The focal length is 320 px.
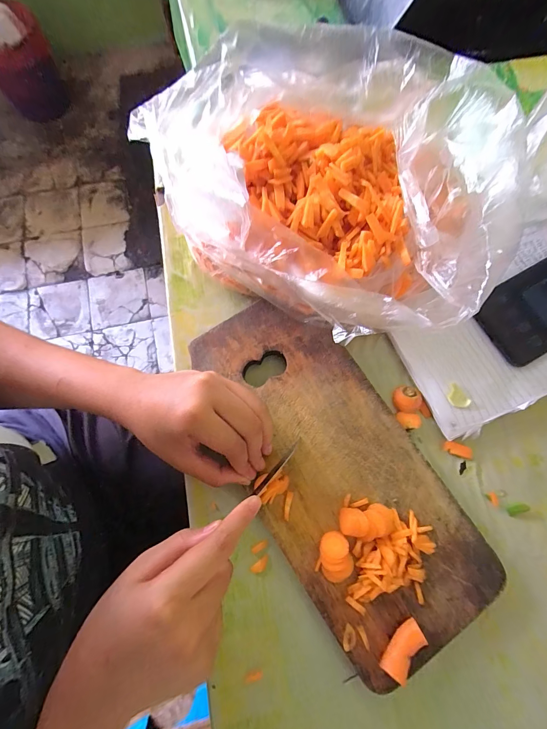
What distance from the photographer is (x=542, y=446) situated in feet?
0.925

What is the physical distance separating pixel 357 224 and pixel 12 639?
1.198 feet

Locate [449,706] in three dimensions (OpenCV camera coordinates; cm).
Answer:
(12.9, 25.2, 23.2)

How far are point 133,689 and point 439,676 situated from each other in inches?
8.59

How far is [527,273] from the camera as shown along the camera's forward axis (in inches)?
12.12

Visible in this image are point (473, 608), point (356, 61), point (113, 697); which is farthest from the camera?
point (356, 61)

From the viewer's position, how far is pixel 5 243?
3.868ft

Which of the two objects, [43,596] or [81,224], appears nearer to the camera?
[43,596]

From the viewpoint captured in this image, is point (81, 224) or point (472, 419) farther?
point (81, 224)

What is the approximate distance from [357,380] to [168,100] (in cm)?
25.6

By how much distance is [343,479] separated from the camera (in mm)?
258

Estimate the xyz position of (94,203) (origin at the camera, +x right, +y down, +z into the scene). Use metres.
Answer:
(-0.686, -0.616, 1.209)

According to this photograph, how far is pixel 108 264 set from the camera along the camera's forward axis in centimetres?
115.4

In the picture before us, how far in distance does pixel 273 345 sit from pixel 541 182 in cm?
25.6

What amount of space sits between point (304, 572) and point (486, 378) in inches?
8.83

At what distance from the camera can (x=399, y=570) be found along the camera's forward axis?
9.22 inches

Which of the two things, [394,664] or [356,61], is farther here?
[356,61]

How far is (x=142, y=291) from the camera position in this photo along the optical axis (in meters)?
1.135

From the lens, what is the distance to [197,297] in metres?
0.308

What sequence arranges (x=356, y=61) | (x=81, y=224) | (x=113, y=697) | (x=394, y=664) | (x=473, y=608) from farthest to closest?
(x=81, y=224), (x=356, y=61), (x=473, y=608), (x=394, y=664), (x=113, y=697)

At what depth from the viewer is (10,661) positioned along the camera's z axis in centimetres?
19.5

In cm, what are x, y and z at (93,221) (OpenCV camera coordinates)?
(-68.8, -54.5, 120.4)

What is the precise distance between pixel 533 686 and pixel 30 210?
172.6cm
